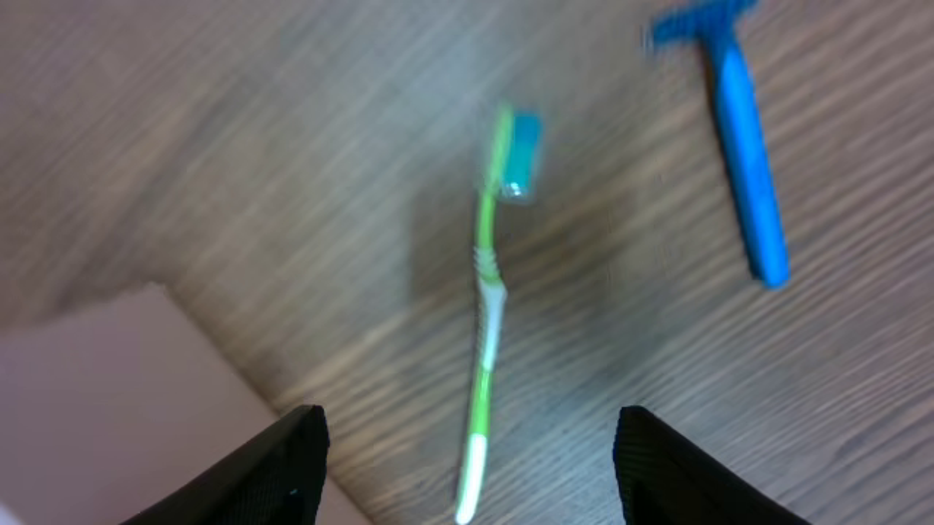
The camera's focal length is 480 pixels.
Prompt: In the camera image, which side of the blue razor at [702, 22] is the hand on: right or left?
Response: Left

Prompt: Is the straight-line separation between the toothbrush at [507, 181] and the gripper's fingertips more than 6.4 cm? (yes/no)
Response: Yes

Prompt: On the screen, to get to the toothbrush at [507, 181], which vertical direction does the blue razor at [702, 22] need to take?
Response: Down

